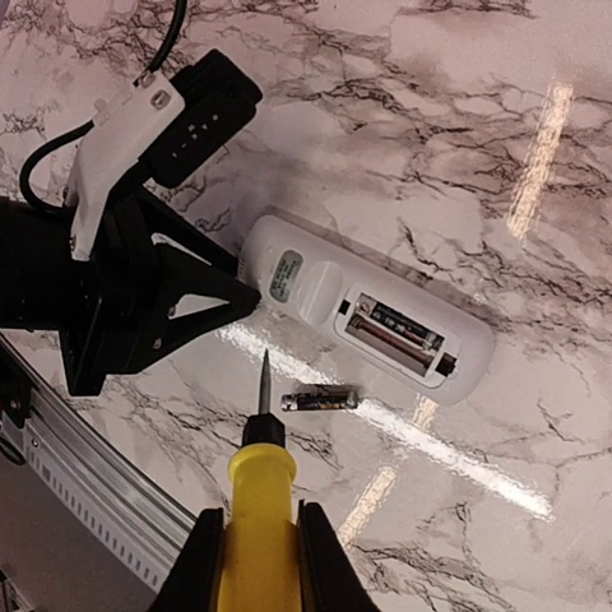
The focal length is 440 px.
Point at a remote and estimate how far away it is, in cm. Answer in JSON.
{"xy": [310, 287], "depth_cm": 21.5}
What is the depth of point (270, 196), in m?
0.246
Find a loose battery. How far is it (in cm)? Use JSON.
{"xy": [320, 400], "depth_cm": 23.5}
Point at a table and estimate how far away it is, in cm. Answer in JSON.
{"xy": [565, 421], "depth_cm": 17.2}
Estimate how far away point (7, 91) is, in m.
0.399
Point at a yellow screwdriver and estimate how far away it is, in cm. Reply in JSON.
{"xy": [259, 491], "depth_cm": 9.9}
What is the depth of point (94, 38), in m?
0.314
